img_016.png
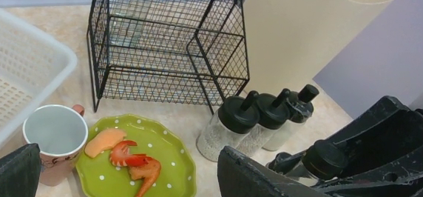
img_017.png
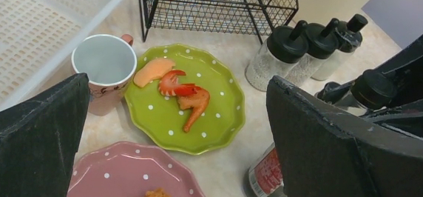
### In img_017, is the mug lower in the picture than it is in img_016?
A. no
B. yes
A.

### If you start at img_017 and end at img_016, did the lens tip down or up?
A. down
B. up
B.

